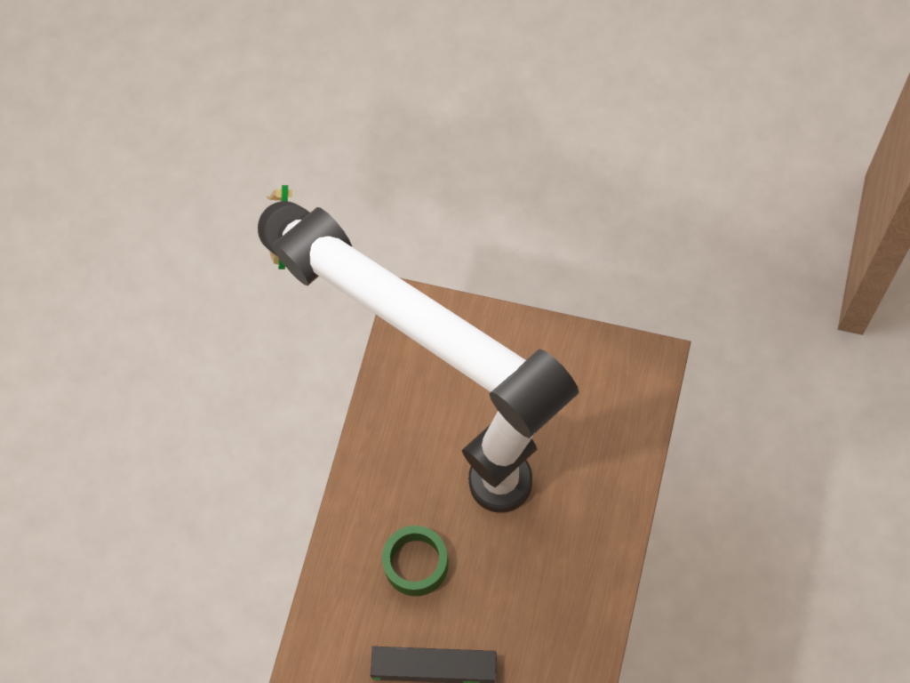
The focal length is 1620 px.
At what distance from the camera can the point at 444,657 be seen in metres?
2.442

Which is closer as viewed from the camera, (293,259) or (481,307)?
(293,259)

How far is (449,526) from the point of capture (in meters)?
2.555

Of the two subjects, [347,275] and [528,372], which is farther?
[347,275]

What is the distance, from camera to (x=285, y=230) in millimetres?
2339

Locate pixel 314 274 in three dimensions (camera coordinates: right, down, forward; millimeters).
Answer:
(-197, -94, 2268)

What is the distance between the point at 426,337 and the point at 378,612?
58.7 cm

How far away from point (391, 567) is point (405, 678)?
168 millimetres

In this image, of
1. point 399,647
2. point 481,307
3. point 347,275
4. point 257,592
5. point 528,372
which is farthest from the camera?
point 257,592

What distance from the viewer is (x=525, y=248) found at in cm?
353.0

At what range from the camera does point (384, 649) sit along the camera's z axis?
8.037ft

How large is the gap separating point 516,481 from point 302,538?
0.907m

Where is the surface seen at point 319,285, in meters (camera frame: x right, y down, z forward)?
(-0.294, -0.122, 3.516)

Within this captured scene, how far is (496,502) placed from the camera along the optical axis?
99.61 inches

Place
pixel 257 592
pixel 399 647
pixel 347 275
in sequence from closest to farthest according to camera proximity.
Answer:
pixel 347 275, pixel 399 647, pixel 257 592

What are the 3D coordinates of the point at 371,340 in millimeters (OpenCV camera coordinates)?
(-137, -2, 2675)

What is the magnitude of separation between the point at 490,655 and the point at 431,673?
92 mm

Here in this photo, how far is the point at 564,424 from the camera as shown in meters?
2.610

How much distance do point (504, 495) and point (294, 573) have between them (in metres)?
0.883

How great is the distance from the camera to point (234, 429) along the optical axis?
3.403 meters

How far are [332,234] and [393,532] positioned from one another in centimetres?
54.3

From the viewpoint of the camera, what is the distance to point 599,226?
11.623 feet

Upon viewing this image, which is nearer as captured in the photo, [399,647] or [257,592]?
[399,647]
